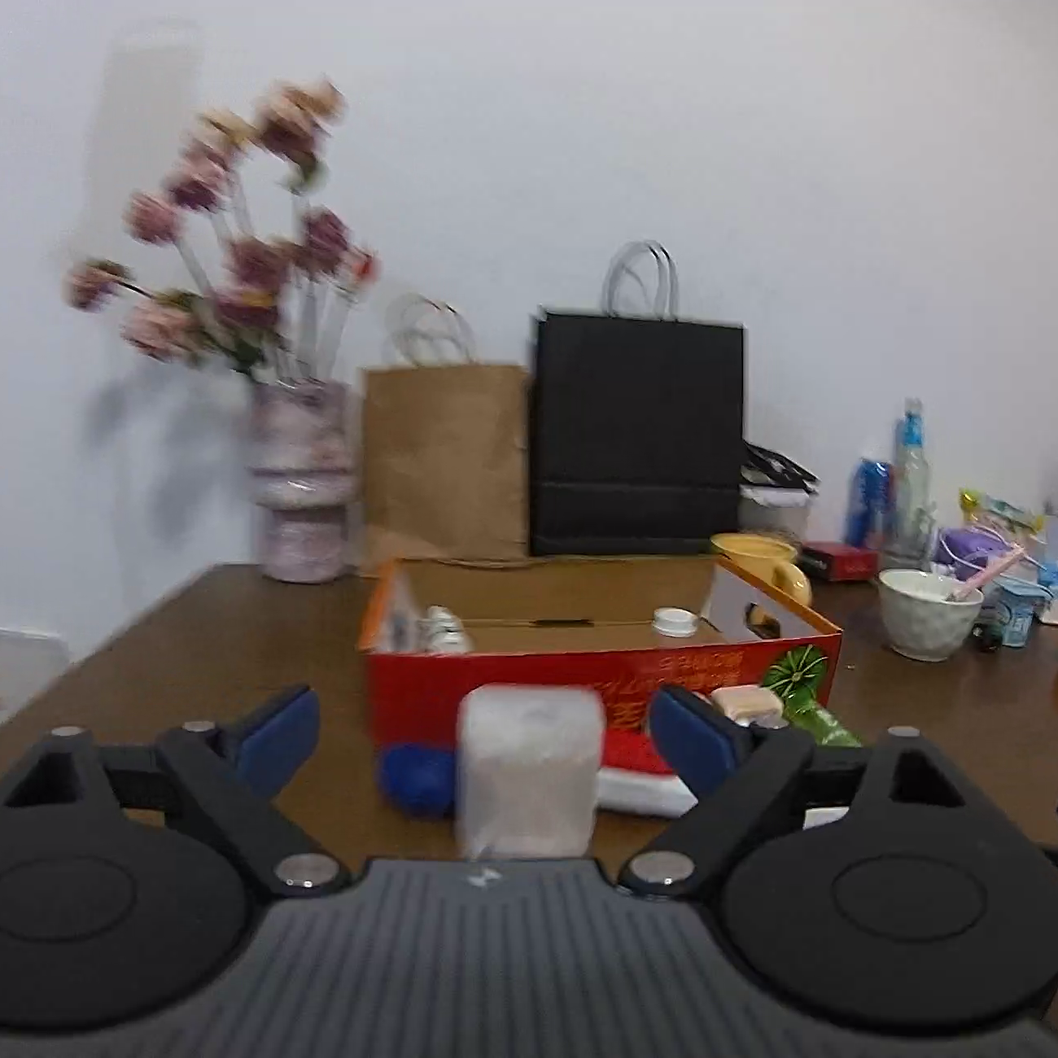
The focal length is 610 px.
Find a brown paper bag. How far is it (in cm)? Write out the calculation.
Location: (447, 427)
Edge pixels: (363, 467), (525, 467)
Span in the image = 525 − 363 = 162 px
True span ≈ 20.3 cm
Depth = focal length × true span / span in the image = 610 × 20.3 / 162 = 76.4 cm
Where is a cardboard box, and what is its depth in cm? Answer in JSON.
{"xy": [573, 622], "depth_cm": 59.3}
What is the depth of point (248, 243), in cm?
52.8
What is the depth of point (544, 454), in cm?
68.7
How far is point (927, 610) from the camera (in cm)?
45.5
